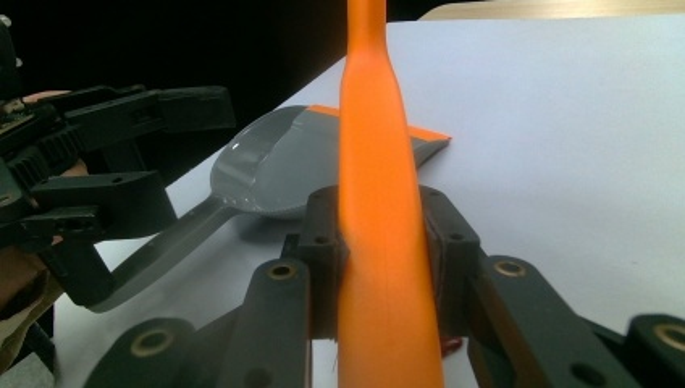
<question>i need the depth for the spot at pixel 375,42
(in metres) Round it. Format: JSON</question>
<answer>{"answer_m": 0.10}</answer>
<question>Can you tell how far the spot at pixel 506,91 is from the camera? (in metres) Round it. Format: JSON</question>
<answer>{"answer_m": 0.28}</answer>
<question>How far off is the spot at pixel 193,288 from whoever took this picture? (in metres) Round it. Format: JSON</question>
<answer>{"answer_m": 0.25}</answer>
<question>How far are the spot at pixel 193,288 and the spot at pixel 280,152 from each other? (in metres) Round it. Format: JSON</question>
<answer>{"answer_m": 0.14}</answer>
